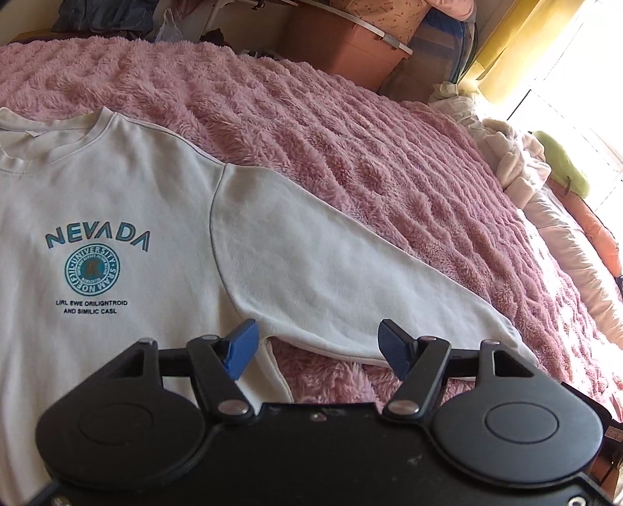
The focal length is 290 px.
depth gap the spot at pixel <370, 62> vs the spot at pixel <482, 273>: 677 mm
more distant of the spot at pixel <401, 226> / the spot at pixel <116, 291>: the spot at pixel <401, 226>
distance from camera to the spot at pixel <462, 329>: 325 mm
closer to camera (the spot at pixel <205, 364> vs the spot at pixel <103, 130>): the spot at pixel <205, 364>
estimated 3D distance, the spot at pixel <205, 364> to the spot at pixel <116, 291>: 147 mm
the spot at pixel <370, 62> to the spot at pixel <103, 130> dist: 1235 mm
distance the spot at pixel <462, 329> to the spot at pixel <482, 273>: 154 mm
